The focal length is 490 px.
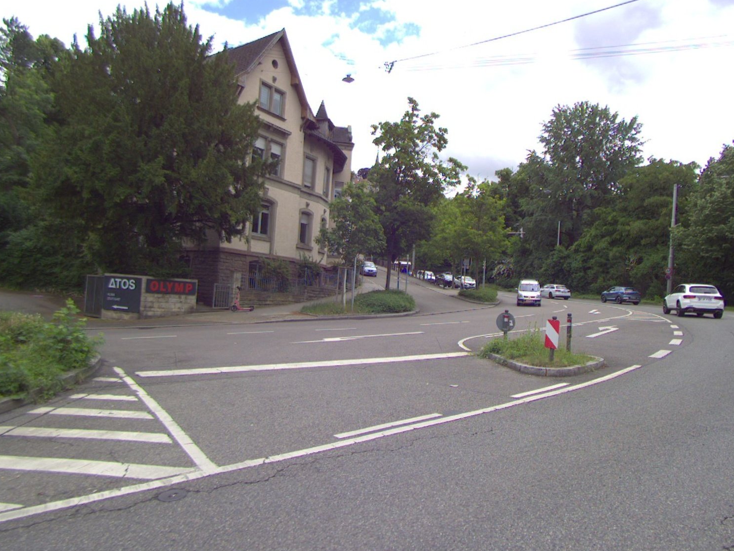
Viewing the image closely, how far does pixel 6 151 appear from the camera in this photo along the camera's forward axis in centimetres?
3452

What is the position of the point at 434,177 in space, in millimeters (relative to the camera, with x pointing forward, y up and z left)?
(29185, 5636, -4026)

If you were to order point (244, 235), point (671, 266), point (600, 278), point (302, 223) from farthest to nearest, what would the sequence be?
1. point (600, 278)
2. point (671, 266)
3. point (302, 223)
4. point (244, 235)

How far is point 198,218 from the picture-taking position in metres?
25.5

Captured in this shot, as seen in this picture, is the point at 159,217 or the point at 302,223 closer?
the point at 159,217

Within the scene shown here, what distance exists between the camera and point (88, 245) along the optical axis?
27338 millimetres

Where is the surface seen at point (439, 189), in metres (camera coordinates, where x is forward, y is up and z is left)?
(28.94, 4.88, -4.34)

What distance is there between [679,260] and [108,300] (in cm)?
4943

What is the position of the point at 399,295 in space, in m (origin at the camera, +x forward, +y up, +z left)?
(26.43, -1.04, -1.79)

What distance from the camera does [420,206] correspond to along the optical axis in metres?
26.8

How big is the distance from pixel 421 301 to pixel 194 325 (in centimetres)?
1687

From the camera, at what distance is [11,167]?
3498 cm

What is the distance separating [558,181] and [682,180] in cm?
1408

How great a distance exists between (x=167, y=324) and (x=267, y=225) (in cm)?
1324

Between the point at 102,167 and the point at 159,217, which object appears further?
the point at 159,217

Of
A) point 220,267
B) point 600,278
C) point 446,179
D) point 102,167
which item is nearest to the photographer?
point 102,167

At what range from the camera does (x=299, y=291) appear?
2948cm

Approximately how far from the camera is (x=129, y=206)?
21.3 meters

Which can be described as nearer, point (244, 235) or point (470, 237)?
point (244, 235)

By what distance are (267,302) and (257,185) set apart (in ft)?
21.1

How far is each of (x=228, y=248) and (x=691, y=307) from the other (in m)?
23.9

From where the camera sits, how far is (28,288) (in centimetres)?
2843

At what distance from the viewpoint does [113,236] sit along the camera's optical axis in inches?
893
